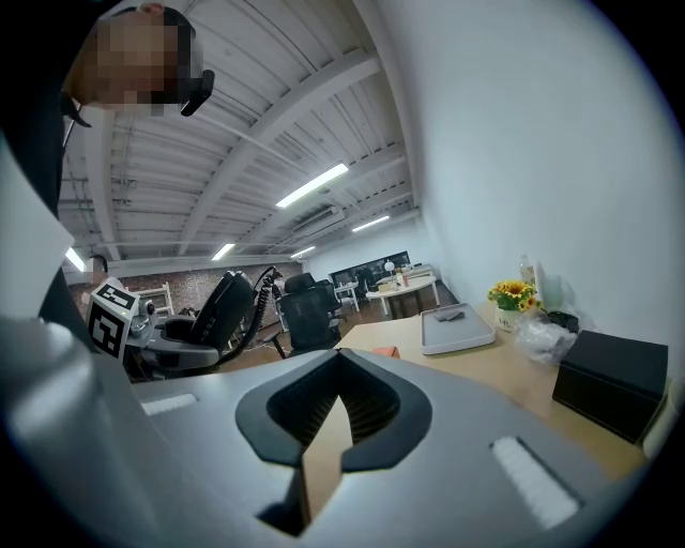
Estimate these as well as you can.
1. Give me the range from the camera to the spot at pixel (x=349, y=262).
About 4.63 meters from the camera.
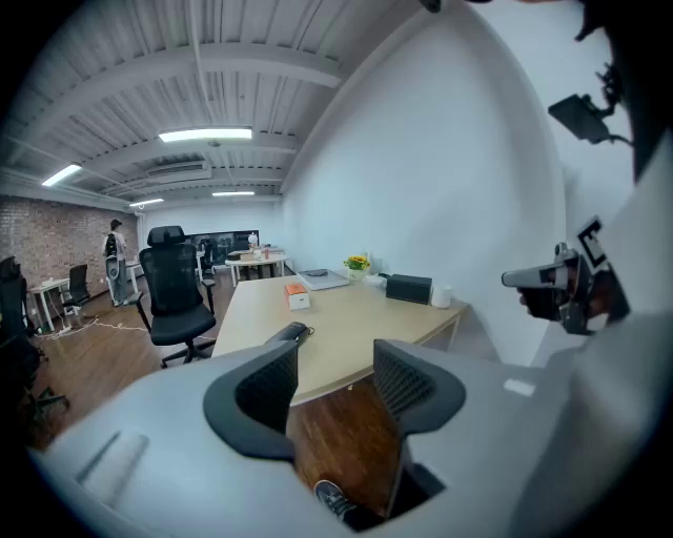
2. Give me the range from the camera to the spot at pixel (x=390, y=219).
About 1.04 meters from the camera.
